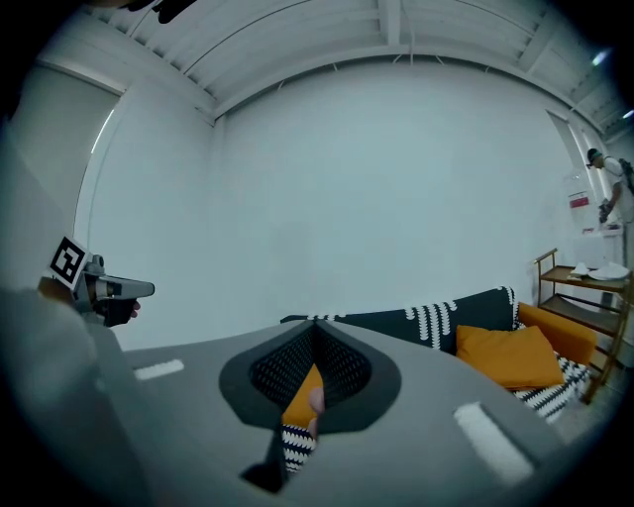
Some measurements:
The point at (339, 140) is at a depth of 0.89 m.
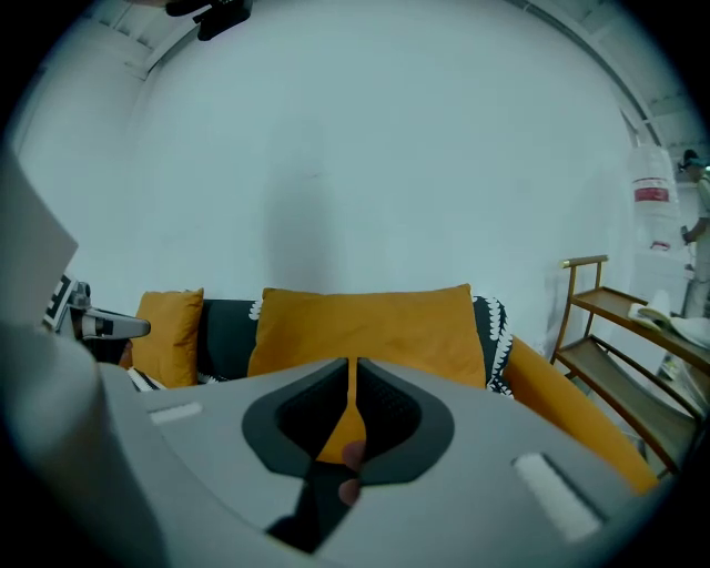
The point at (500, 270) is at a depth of 0.42 m.
